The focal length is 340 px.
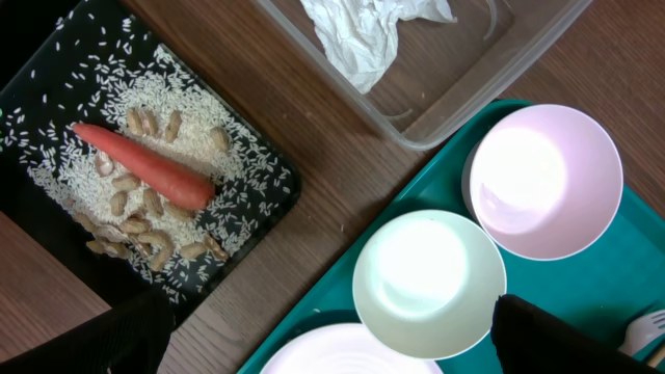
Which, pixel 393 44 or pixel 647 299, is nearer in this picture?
pixel 393 44

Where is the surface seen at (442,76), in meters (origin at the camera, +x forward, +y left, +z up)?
(0.297, -0.095, 0.098)

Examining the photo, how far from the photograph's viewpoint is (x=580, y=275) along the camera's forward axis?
307 millimetres

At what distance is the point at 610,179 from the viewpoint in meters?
0.26

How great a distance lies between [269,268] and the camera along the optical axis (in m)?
0.31

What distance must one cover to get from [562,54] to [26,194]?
0.49 m

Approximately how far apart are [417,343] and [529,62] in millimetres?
222

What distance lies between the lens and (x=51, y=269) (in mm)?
310

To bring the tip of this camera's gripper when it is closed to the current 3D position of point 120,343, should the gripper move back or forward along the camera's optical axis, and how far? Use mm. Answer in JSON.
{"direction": "back", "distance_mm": 23}

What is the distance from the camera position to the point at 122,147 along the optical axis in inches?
11.16

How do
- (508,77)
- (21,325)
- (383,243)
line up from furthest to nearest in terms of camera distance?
(21,325) → (383,243) → (508,77)

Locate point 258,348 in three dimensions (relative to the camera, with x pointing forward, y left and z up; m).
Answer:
(0.307, 0.069, -0.147)

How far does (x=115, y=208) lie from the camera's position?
0.29m

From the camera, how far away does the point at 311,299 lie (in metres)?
0.30

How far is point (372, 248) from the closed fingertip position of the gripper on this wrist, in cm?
18.4

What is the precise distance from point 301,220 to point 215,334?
0.14 m

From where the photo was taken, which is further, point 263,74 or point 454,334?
point 263,74

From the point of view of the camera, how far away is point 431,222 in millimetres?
286

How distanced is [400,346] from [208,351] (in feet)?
0.59

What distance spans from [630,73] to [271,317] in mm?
393

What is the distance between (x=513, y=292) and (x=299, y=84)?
0.27 m

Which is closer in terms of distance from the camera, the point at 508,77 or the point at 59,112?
the point at 508,77

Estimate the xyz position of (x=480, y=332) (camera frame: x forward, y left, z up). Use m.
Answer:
(0.262, -0.115, -0.114)

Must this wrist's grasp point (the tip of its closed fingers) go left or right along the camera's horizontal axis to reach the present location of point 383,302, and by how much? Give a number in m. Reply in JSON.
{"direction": "right", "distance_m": 0.045}

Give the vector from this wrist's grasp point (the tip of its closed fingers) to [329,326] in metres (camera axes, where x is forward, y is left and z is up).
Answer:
(0.202, 0.002, -0.089)

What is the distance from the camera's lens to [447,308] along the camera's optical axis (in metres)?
0.29

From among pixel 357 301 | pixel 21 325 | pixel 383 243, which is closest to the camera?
pixel 357 301
